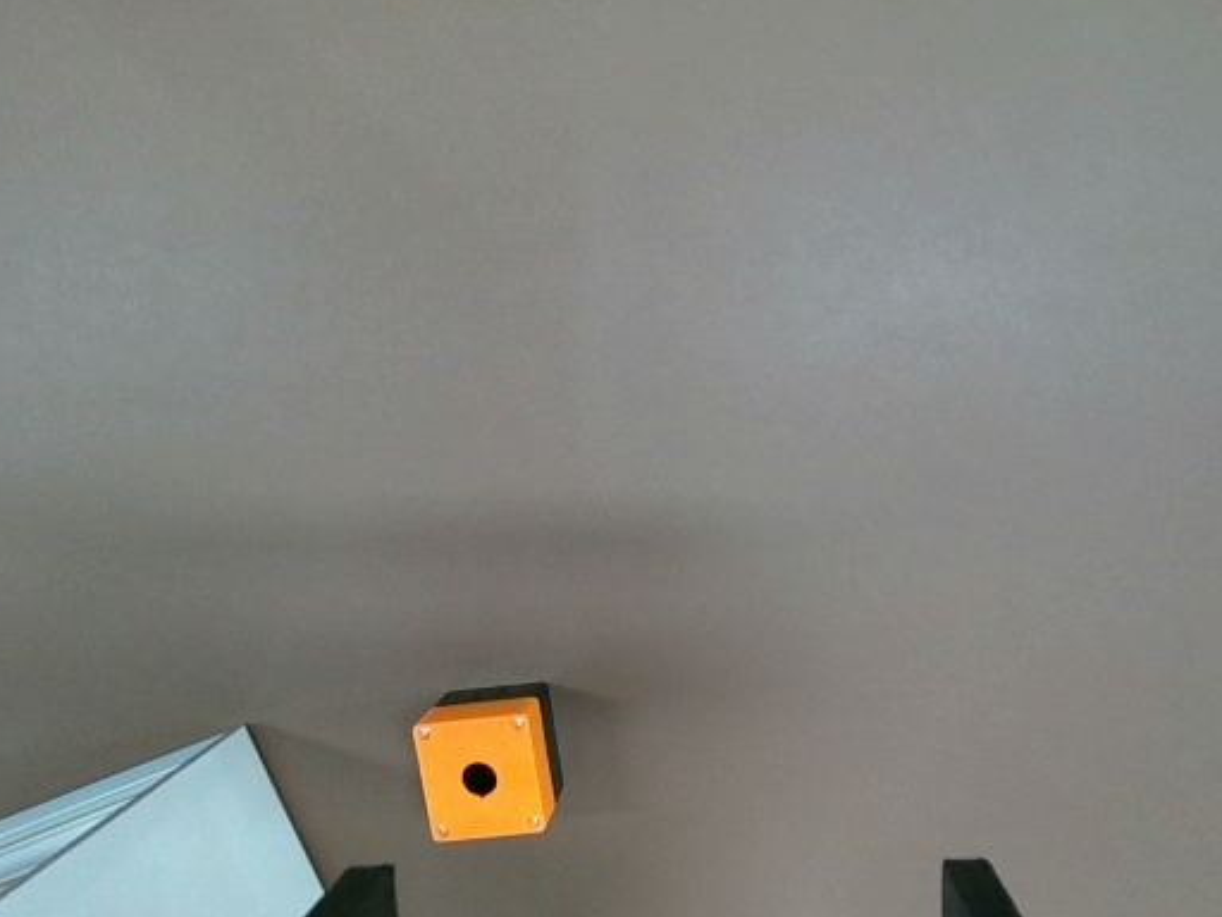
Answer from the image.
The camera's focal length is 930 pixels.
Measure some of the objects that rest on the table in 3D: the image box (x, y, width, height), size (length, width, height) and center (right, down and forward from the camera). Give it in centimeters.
1. orange cube: [413, 683, 150, 160]; [8.2, 8.1, 6.5]; [-7.2, 18.9, 59.4] cm

